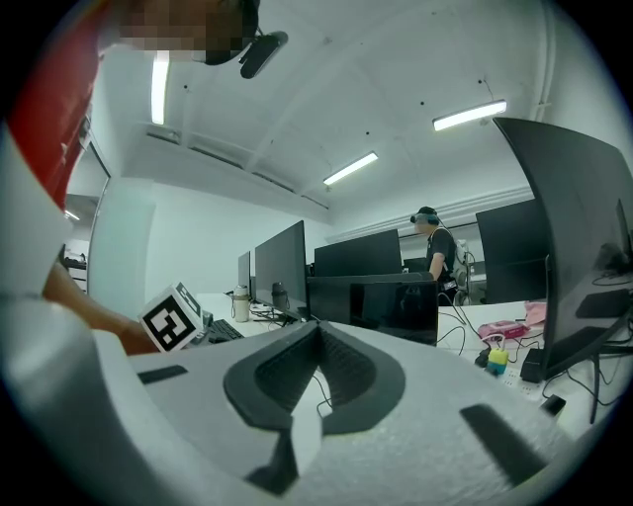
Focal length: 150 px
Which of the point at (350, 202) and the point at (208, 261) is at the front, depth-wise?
The point at (208, 261).
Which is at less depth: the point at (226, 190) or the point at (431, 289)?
The point at (431, 289).
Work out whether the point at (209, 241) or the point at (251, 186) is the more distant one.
The point at (251, 186).
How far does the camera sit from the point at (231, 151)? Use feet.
Roughly 9.1 ft.
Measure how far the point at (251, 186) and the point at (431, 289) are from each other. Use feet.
Roughly 12.8 ft.
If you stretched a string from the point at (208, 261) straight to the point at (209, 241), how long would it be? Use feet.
Roughly 1.3 ft.
